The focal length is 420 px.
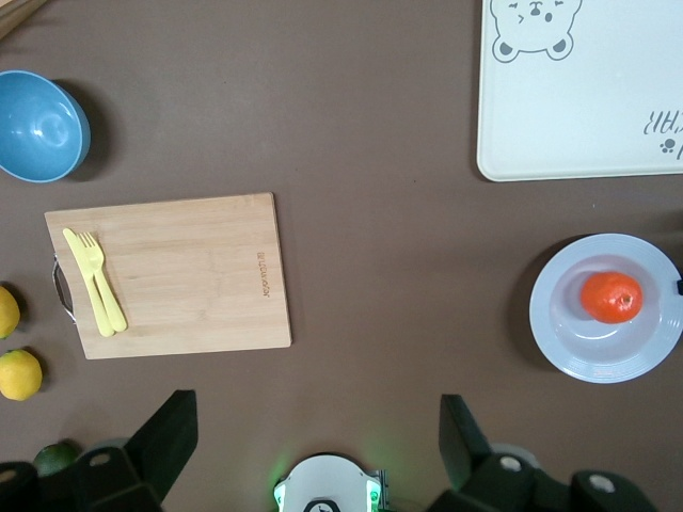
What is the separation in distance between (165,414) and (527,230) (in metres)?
0.584

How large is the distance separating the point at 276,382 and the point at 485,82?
21.40 inches

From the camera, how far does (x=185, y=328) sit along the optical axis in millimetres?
637

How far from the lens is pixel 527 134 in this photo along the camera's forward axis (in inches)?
22.24

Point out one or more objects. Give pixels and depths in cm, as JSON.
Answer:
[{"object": "plate", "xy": [560, 340], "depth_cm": 63.1}, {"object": "board", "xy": [183, 271], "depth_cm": 61.0}]

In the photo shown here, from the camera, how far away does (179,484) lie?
737 millimetres

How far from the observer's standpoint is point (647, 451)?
0.710 meters

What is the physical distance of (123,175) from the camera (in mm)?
584

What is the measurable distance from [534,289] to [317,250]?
0.324 meters

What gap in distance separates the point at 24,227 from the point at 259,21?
455mm

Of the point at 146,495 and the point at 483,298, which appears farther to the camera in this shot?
the point at 483,298

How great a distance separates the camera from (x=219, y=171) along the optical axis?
1.910ft

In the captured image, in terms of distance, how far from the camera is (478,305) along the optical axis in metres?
0.639

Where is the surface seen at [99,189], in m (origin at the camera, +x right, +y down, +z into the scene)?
(-0.353, -0.102, 0.591)

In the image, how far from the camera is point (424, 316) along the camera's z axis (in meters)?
0.643

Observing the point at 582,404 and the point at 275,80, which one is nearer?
the point at 275,80

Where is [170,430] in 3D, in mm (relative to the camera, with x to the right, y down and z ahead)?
(-54, 53, 128)

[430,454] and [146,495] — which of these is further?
[430,454]
